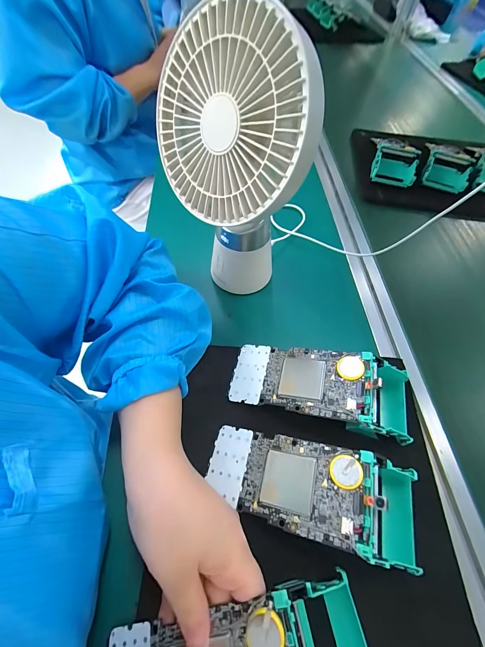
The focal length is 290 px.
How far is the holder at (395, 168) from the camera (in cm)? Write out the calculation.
Edge pixels: (371, 163), (416, 171)
Actual span ≈ 8.0 cm
Apparent span = √((416 − 371)² + (171 − 163)²) = 46 px
Depth = focal length × actual span / apparent span = 290 × 8.0 / 46 = 50.4 cm
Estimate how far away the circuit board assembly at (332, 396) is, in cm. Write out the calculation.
Edge pixels: (236, 361), (406, 403)
Actual span ≈ 17.8 cm
Apparent span = √((406 − 236)² + (403 − 361)²) = 175 px
Depth = focal length × actual span / apparent span = 290 × 17.8 / 175 = 29.5 cm
